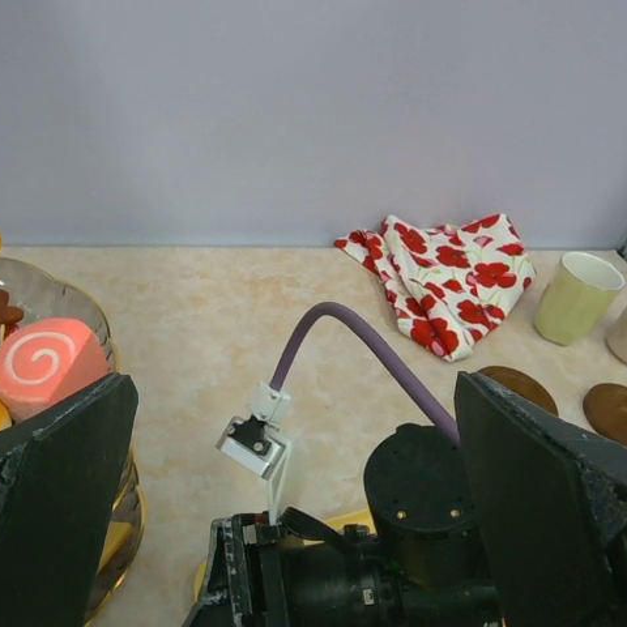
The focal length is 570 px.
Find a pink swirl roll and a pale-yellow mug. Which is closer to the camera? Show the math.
Pink swirl roll: at (50, 358), depth ≈ 29.4 cm
Pale-yellow mug: at (585, 286), depth ≈ 71.6 cm
Compare the depths: 29.4 < 71.6
Answer: pink swirl roll
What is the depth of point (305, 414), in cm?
62.4
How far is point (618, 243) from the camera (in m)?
1.059
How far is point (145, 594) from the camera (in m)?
0.457
